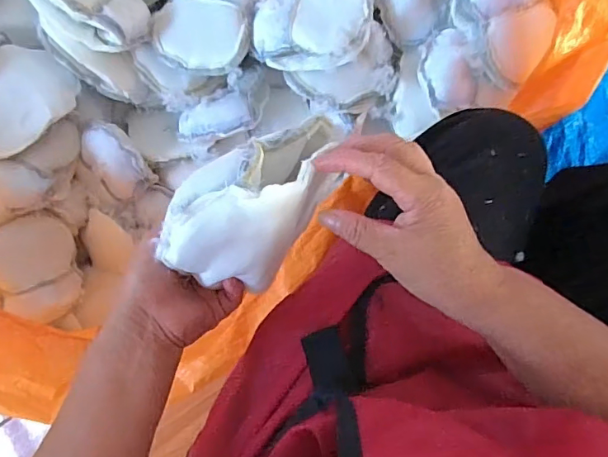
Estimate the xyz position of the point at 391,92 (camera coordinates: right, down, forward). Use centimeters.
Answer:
(12.4, -19.5, 69.1)

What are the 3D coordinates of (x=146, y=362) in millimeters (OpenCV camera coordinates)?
(-116, 98, 339)

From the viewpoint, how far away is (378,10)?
69.2cm

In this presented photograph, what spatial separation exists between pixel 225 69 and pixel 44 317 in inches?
18.27

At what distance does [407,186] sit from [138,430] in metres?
0.255

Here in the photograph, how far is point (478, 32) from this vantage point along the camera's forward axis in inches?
25.68

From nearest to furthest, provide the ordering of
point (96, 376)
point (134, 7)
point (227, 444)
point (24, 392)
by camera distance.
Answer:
point (96, 376)
point (227, 444)
point (24, 392)
point (134, 7)

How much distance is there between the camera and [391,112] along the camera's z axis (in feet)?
2.274

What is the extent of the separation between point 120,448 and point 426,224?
0.846 ft

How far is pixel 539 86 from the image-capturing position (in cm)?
60.8

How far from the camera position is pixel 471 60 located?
65.3cm

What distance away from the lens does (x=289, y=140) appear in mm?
352

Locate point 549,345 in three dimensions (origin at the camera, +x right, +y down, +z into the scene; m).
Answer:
(0.152, 0.073, 0.309)

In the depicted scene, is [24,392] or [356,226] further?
[24,392]

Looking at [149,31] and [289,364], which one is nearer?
[289,364]

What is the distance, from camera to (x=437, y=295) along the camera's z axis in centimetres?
31.8

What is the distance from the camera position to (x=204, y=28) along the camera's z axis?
2.198ft

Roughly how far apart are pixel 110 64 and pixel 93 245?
291mm

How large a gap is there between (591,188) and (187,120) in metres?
0.516

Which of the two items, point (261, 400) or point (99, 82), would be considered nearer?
point (261, 400)

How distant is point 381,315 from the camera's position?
391 mm

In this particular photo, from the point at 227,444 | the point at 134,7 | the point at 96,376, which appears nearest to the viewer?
the point at 96,376

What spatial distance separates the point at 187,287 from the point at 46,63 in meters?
0.474
